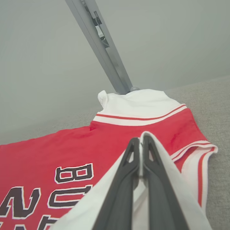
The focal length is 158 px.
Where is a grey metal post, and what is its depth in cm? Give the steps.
Location: (101, 44)
Opposite edges: (92, 49), (111, 38)
Size in pixels = √((111 - 92)² + (49 - 38)²) = 22 px
Physical size ≈ 7.5 cm
Distance = focal length · physical size / size in pixels = 158 · 7.5 / 22 = 53.9 cm
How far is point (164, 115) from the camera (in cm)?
23.2
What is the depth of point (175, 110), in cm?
23.0
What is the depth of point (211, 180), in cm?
15.3
